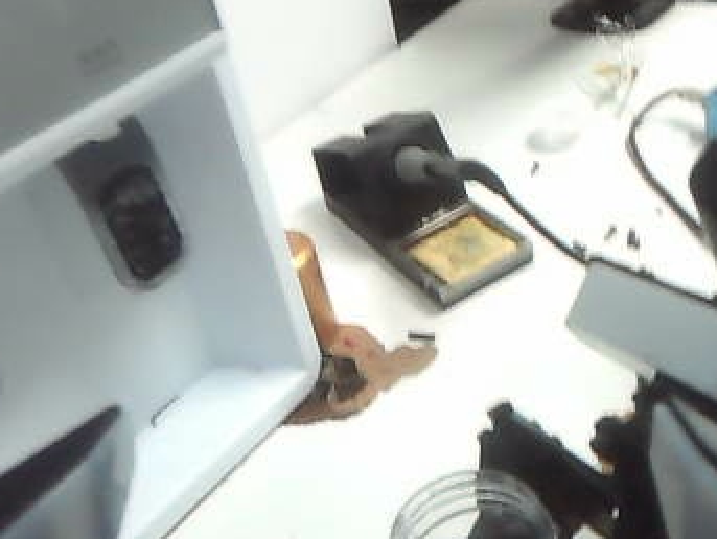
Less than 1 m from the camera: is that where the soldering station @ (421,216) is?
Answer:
Yes.
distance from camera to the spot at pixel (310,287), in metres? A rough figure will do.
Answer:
0.54 m from the camera.
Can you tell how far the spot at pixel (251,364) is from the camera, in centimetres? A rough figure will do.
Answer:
Maybe 54 cm.
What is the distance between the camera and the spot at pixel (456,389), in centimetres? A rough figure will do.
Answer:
About 52 cm from the camera.
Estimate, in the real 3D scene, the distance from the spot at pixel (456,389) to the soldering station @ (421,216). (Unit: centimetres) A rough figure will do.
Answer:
14 cm or so.
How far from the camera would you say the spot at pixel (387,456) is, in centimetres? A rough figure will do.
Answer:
The spot at pixel (387,456) sits about 49 cm away.
